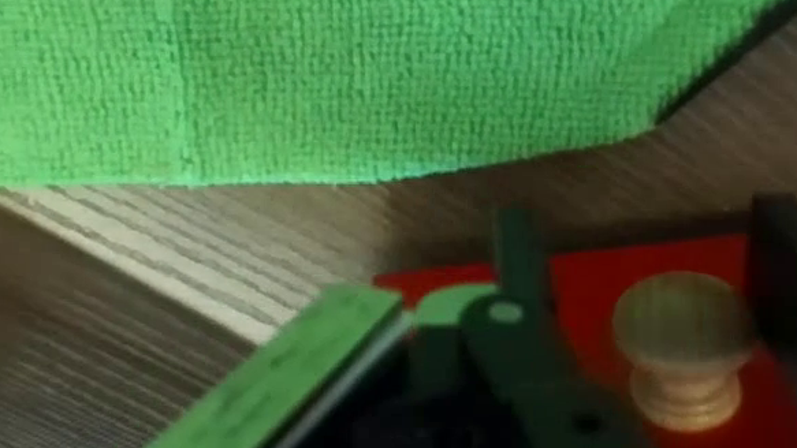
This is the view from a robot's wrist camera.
(1) Measure the width of the round wooden knob at (682, 331) from the image. Answer in inches.
Solution: 0.8
(2) I want to know how far the round wooden knob at (682, 331) is from the camera. Answer in inches.
Solution: 6.6
